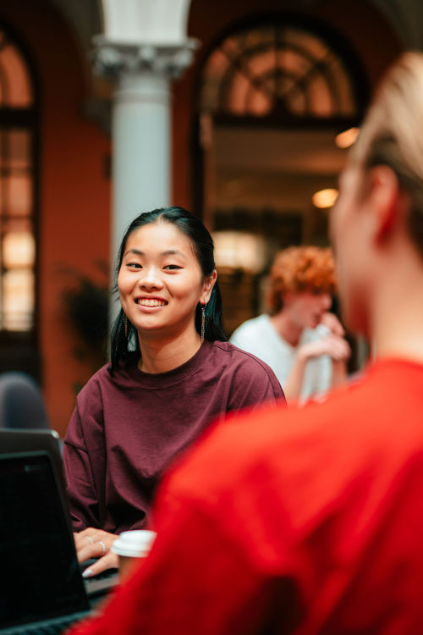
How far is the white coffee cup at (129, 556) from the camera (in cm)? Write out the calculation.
Opposite edges: (118, 571), (155, 534)
True size ~ 7.6 cm
Apparent size = sqrt((155 - 118)**2 + (571 - 534)**2) = 52 px
Focal length ~ 830 px
Depth = focal length * true size / apparent size = 830 * 7.6 / 52 = 121.3 cm
